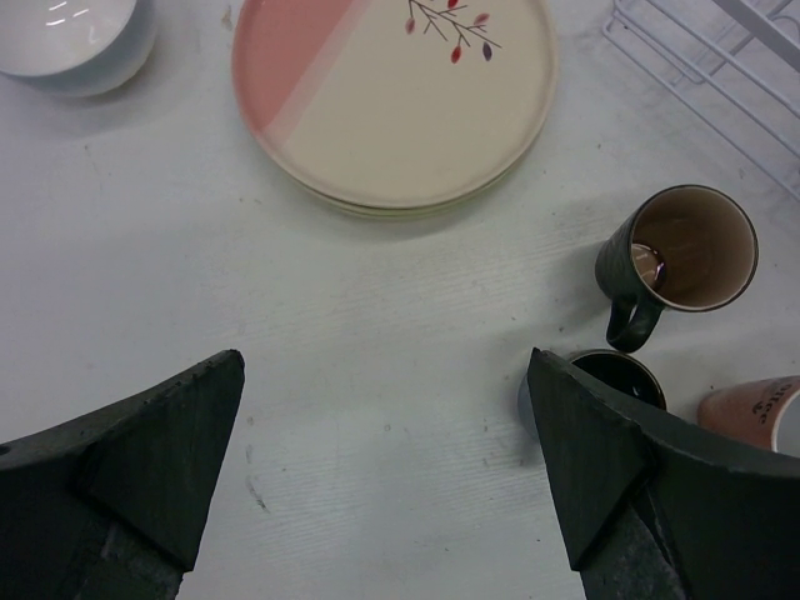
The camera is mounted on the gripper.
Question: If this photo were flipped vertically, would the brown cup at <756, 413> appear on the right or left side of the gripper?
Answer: right

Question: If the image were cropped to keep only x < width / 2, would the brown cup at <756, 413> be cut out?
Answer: yes

